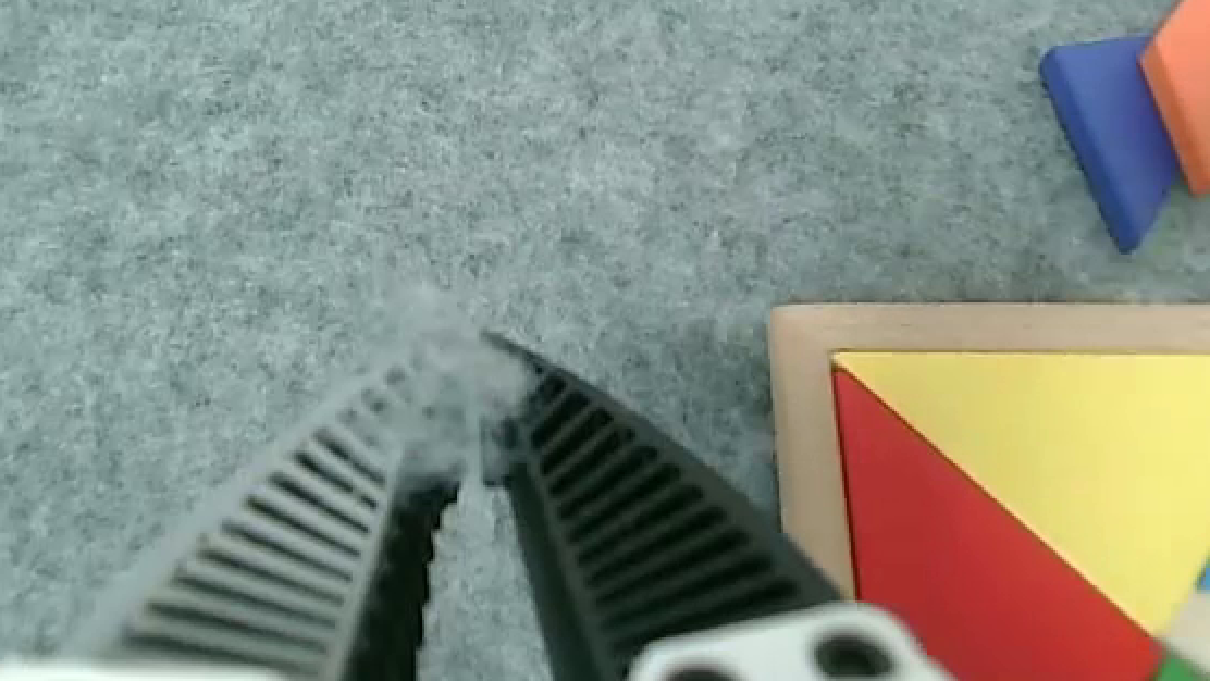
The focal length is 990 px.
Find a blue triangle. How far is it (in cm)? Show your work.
Location: (1093, 79)
Opposite edges: (1091, 43), (1139, 242)
Span in pixels = √((1139 - 1091)² + (242 - 43)²) = 205 px
Actual span ≈ 4.3 cm
Depth = focal length × actual span / span in pixels = 990 × 4.3 / 205 = 20.8 cm
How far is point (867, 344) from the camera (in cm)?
17.6
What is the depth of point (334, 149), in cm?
19.7
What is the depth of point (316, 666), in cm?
7.9
